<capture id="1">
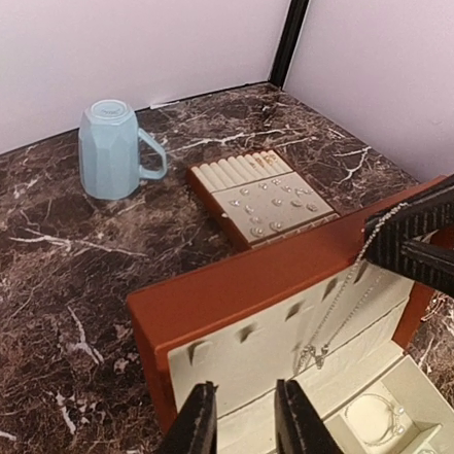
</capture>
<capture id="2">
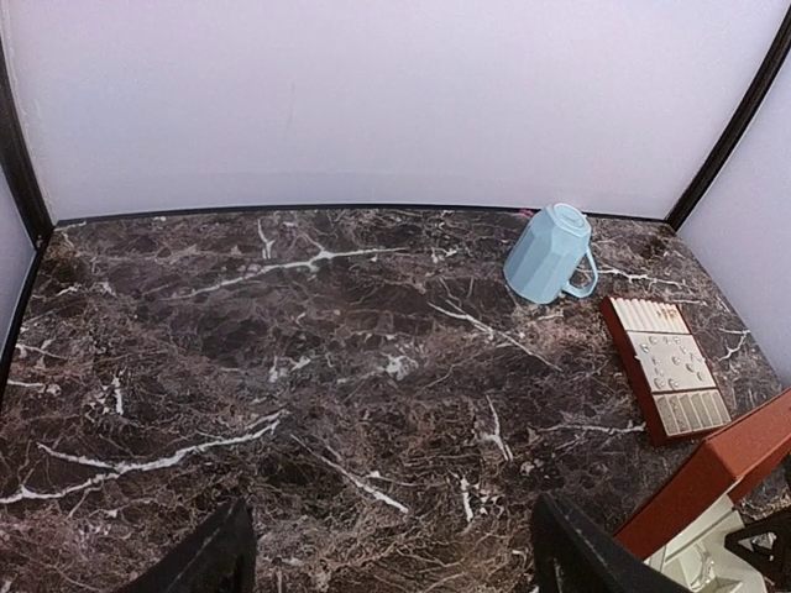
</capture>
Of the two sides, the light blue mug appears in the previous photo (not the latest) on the left.
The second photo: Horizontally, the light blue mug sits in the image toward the right.
